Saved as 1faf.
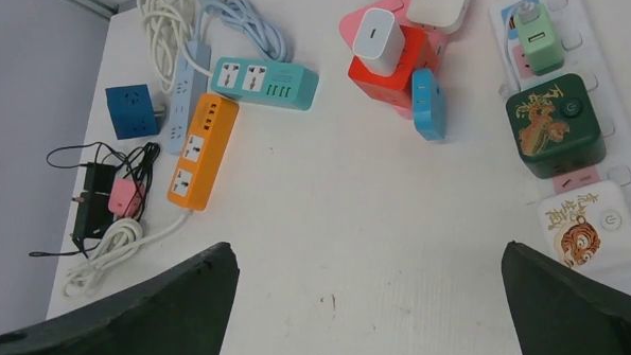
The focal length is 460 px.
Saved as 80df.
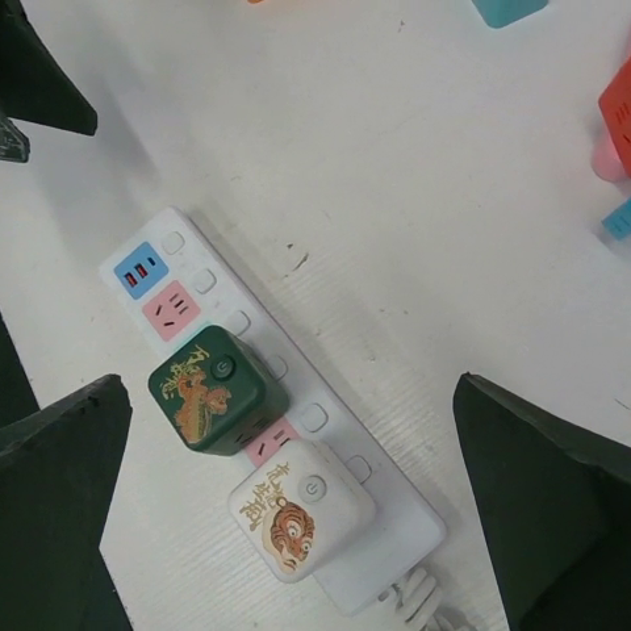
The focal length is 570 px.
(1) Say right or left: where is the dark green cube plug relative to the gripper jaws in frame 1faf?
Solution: right
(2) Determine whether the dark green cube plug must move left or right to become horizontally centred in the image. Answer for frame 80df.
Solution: right
